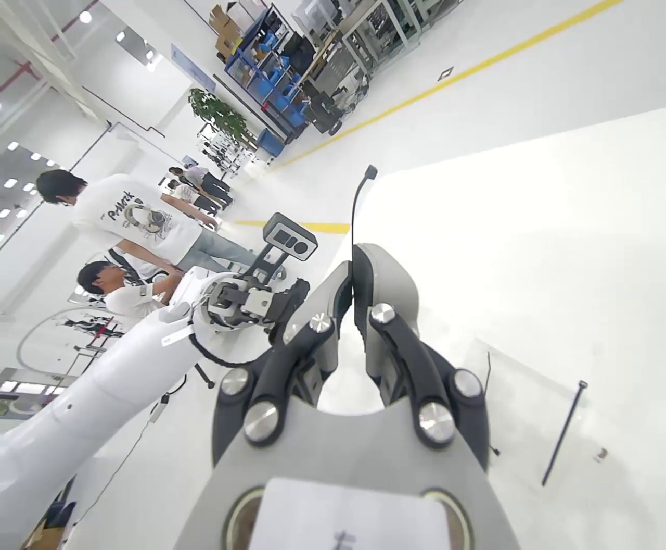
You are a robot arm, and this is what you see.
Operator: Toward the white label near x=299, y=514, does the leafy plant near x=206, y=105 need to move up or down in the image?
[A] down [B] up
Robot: [A]
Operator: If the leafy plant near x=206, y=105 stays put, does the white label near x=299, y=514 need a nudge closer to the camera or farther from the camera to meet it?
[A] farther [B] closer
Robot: [A]
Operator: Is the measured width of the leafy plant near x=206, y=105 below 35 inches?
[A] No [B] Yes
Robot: [B]
